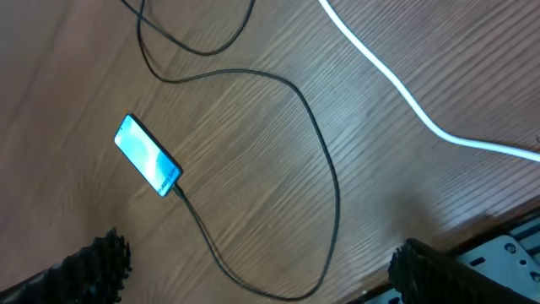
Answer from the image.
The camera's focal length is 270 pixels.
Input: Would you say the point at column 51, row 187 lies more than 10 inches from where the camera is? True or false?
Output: True.
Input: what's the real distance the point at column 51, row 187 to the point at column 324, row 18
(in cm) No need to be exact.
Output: 72 centimeters.
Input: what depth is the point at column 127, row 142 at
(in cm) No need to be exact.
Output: 52 centimeters.
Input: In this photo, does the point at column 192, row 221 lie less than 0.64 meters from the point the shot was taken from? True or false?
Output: True.
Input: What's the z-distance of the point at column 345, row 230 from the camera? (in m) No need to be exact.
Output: 0.39 meters.
